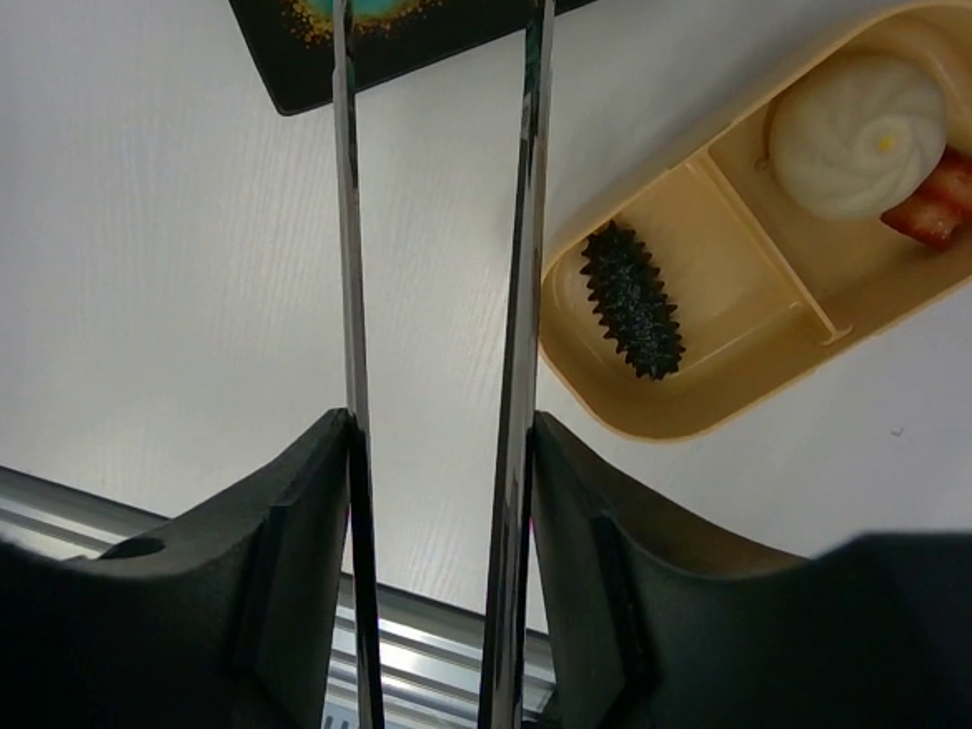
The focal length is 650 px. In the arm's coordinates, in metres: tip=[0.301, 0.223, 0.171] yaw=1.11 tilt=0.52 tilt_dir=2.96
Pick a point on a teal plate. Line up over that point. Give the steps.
Teal plate: at (426, 9)
Where the gripper would land: (496, 250)
Offset right in the picture ≈ -0.026 m
Offset up in the picture ≈ 0.099 m
Picture right, in the arm's axes = (cos(yaw), sin(yaw)) = (cos(1.11), sin(1.11)) = (0.445, 0.896)
Picture up, in the arm's axes = (-sin(yaw), cos(yaw)) = (-0.896, 0.445)
Move = offset right × picture right + offset up × picture up = -0.026 × (0.445, 0.896) + 0.099 × (-0.896, 0.445) = (-0.100, 0.021) m
Target = tip + move = (0.301, 0.223) + (-0.100, 0.021) = (0.201, 0.244) m
Distance to move = √((-0.100)² + 0.021²) = 0.102 m
Lined up before moving (within 0.02 m)? 0.102 ≥ 0.02, so no
